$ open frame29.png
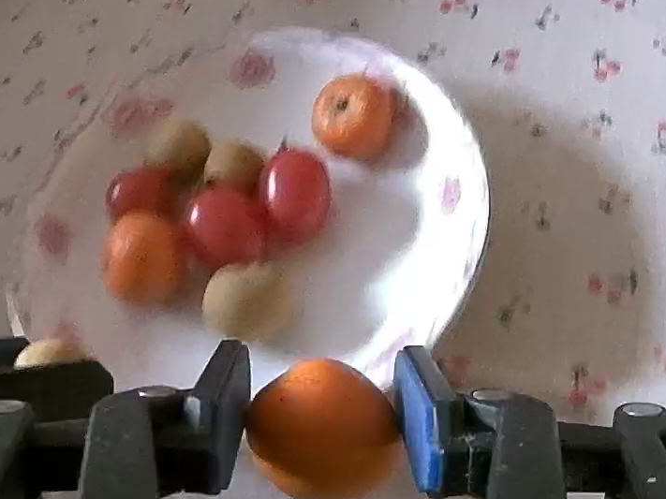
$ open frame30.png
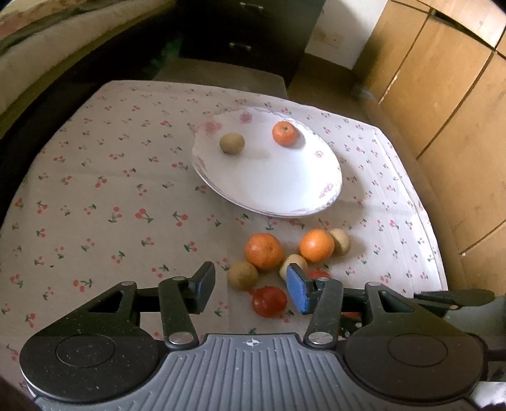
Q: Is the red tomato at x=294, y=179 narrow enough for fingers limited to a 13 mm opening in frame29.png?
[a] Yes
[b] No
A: [b] No
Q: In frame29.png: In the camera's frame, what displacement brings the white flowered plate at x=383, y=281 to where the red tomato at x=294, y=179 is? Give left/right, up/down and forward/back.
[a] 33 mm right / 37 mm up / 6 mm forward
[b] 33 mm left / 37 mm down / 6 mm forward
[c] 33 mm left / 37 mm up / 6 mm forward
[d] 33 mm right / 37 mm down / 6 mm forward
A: [c] 33 mm left / 37 mm up / 6 mm forward
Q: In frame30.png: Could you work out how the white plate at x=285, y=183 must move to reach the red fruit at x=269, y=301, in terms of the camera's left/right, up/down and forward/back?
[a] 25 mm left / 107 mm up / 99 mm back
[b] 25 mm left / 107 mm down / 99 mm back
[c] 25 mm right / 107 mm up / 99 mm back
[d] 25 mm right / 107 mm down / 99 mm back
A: [b] 25 mm left / 107 mm down / 99 mm back
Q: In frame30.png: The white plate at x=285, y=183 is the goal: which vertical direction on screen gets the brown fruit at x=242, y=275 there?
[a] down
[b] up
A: [b] up
